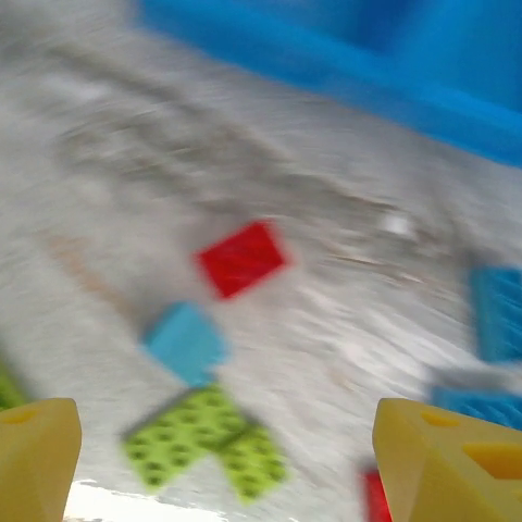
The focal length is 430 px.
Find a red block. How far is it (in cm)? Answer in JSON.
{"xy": [248, 256], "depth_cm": 24.2}
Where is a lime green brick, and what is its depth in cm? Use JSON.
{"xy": [252, 461], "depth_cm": 23.2}
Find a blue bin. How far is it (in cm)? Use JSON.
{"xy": [465, 71], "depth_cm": 31.8}
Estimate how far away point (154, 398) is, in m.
0.243
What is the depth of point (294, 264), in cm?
27.1
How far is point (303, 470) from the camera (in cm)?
25.5
